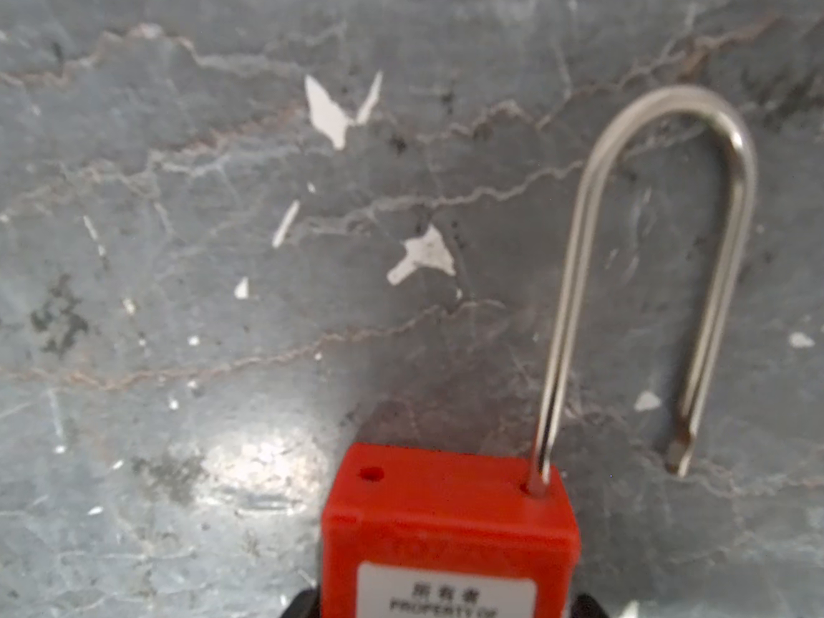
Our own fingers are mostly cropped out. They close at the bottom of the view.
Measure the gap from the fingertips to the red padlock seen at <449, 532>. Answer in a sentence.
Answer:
The straight-line distance between the gripper tips and the red padlock seen at <449, 532> is 3.2cm.
